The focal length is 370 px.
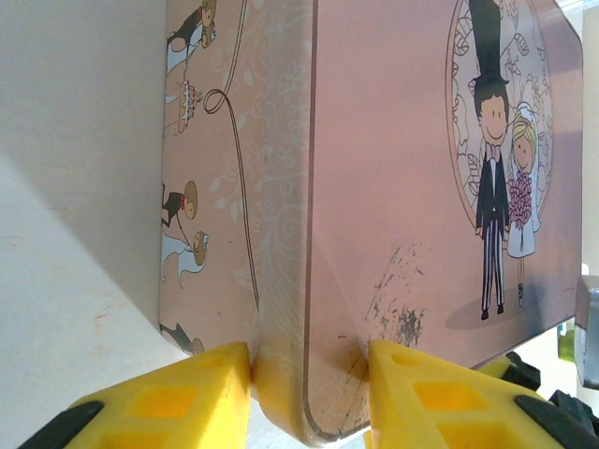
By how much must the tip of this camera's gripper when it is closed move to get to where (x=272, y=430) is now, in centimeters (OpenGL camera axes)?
(-1.5, -6.8, -8.8)

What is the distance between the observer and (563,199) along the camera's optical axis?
0.209 meters

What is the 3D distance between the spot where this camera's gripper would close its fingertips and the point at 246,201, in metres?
0.044

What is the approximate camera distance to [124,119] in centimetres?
13.2

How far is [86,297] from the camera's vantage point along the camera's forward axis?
0.126 m

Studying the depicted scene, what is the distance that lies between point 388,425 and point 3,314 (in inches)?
4.54

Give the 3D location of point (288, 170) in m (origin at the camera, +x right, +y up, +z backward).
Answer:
(-0.003, 0.012, -0.083)

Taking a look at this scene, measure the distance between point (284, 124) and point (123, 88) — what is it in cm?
8.1

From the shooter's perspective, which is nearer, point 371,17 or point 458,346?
point 371,17

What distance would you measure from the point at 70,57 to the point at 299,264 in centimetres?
10.6

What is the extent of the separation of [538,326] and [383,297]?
5.22 inches

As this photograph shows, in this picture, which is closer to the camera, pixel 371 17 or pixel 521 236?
pixel 371 17

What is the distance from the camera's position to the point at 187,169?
0.123 meters

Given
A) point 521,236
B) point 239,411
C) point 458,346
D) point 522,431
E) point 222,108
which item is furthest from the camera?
point 521,236

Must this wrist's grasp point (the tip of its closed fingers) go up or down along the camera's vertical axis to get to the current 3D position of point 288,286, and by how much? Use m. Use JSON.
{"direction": "up", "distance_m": 0.021}

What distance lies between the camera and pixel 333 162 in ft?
0.285

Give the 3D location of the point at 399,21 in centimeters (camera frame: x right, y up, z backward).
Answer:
(2.8, 5.6, -10.2)

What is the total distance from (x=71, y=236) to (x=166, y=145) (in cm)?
4.5

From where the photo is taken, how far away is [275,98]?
0.282ft

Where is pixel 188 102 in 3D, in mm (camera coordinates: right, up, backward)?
(-37, 41, -123)

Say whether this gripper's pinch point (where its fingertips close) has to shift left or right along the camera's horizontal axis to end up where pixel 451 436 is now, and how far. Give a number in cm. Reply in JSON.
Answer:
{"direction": "right", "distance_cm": 2.2}

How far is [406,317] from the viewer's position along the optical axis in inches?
4.26

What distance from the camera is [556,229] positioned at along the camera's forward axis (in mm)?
201

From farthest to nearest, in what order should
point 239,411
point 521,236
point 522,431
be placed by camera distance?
point 521,236, point 239,411, point 522,431

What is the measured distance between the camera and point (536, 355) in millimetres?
447

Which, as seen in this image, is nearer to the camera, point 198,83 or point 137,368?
point 198,83

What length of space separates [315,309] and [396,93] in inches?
2.48
